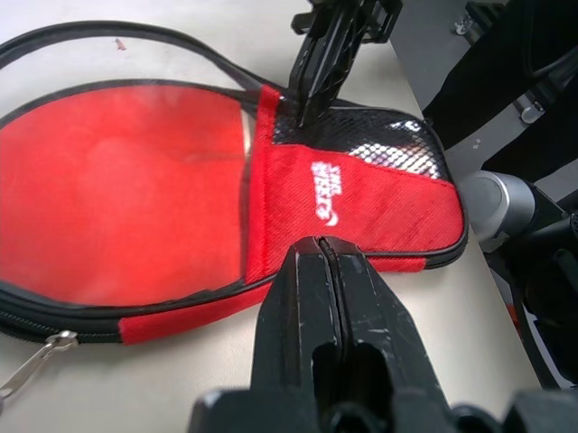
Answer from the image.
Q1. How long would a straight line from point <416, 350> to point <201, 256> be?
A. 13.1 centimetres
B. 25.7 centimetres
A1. A

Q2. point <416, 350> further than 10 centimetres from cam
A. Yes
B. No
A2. B

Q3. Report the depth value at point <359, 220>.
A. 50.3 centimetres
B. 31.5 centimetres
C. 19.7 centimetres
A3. C

